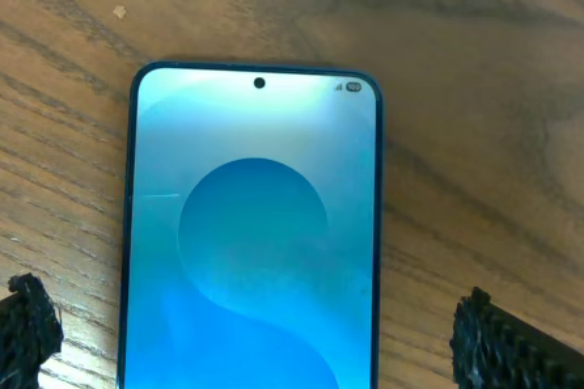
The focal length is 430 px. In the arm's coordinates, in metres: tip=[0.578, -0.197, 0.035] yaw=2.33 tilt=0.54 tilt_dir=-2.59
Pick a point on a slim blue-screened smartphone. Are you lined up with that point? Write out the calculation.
Slim blue-screened smartphone: pixel (249, 286)
Spot straight below the gripper: (238, 291)
Offset right in the image: about 0.003 m
Offset up in the image: about 0.001 m
Image right, in the arm's axes = (cos(yaw), sin(yaw)) = (cos(2.33), sin(2.33)) = (-0.688, 0.725)
Image up, in the arm's axes = (-sin(yaw), cos(yaw)) = (-0.725, -0.688)
Move = offset right * image right + offset up * image up = 0.003 * (-0.688, 0.725) + 0.001 * (-0.725, -0.688) = (-0.003, 0.001) m
Goal = tip + move = (0.578, -0.197) + (-0.003, 0.001) = (0.575, -0.196) m
Distance to move = sqrt((-0.003)^2 + 0.001^2) = 0.003 m
Lined up (within 0.02 m)? 0.003 < 0.02, so yes
